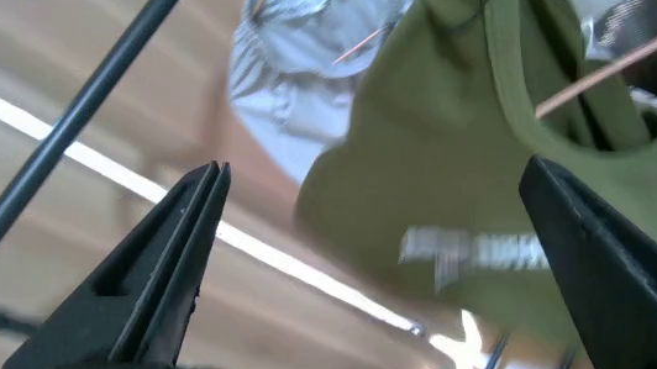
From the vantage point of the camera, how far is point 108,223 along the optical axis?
0.604 metres

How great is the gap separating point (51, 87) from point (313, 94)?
342 millimetres

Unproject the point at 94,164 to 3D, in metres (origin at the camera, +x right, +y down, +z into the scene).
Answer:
(-0.317, -0.026, 0.555)

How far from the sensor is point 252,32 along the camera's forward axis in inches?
20.76

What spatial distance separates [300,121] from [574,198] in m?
0.530

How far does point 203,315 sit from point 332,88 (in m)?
0.472

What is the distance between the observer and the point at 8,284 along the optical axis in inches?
20.98

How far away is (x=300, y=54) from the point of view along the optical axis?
575 mm

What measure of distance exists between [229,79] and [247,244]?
0.939ft

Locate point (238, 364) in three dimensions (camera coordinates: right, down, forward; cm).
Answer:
(-17.0, 34.3, 76.2)

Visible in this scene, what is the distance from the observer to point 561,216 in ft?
0.428

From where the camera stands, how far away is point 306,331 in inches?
34.88

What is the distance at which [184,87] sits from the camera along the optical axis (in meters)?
0.633

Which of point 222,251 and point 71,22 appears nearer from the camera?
point 71,22

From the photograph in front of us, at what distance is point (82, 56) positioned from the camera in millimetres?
566

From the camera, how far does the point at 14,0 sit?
510 millimetres

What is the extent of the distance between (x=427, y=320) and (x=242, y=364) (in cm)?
53.0

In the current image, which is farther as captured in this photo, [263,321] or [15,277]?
[263,321]

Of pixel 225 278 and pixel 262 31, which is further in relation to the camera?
pixel 225 278

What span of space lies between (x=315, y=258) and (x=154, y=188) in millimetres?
341

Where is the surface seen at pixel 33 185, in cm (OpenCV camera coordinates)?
(-27.6, 0.1, 38.5)
